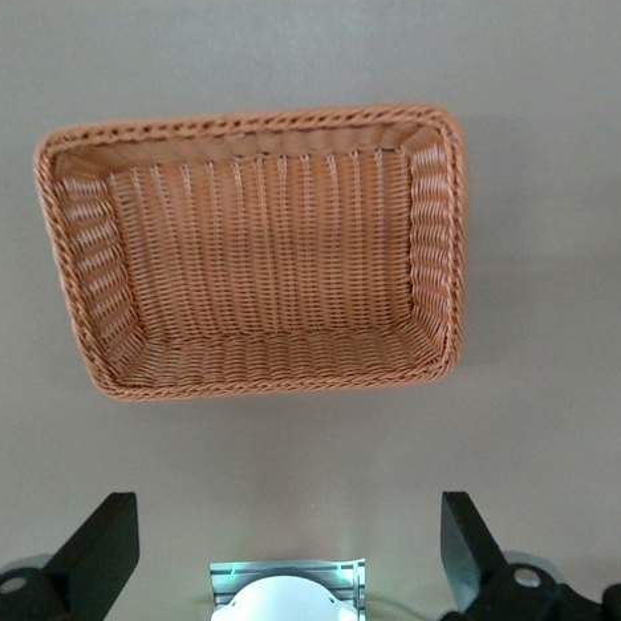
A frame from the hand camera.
What depth does the camera see the brown basket at pixel [247, 252] at?
1) 27 cm
2) 49 cm
2
Grasp planning: width of the brown basket at pixel [247, 252]?
1) 24 cm
2) 49 cm
1
What's the real length of the brown basket at pixel [247, 252], longest dimension?
1) 62 cm
2) 34 cm
2
